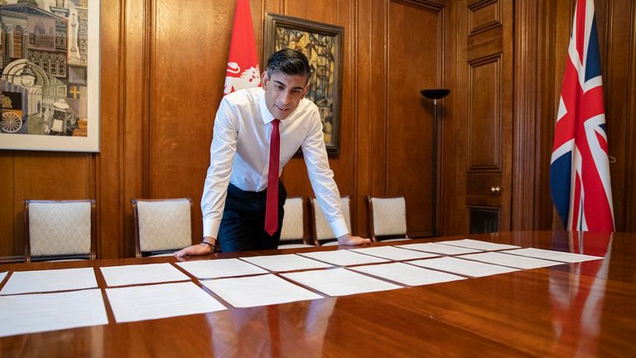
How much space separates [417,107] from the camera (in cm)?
508

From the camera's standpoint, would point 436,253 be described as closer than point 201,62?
Yes

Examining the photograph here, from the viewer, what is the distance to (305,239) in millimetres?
4250

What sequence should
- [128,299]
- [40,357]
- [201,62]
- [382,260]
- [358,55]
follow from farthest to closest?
[358,55], [201,62], [382,260], [128,299], [40,357]

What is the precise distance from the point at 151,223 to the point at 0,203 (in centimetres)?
104

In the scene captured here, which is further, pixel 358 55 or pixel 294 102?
pixel 358 55

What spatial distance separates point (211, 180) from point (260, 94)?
0.56 meters

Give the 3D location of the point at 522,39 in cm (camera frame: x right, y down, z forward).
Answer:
(187, -127, 422)

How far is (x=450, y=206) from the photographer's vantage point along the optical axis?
5.19 m

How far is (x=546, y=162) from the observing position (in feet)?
13.8

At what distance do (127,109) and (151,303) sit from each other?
3009 millimetres

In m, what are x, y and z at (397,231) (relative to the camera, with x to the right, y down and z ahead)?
(0.80, 0.52, 4.60)

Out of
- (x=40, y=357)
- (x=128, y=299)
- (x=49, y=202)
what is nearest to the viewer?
(x=40, y=357)

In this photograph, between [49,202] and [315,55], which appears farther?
[315,55]

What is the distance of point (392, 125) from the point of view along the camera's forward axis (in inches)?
194

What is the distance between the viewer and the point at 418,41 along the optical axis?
507 centimetres

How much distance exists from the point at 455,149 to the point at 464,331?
4.49 m

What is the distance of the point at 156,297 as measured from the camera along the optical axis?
1.08 metres

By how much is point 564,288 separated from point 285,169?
3.28 meters

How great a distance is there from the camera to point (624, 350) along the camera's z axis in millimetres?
753

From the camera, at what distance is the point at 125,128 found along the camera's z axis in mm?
3676

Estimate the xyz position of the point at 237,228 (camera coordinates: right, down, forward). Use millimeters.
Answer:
(-421, 257, 2406)

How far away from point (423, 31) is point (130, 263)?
14.5 ft
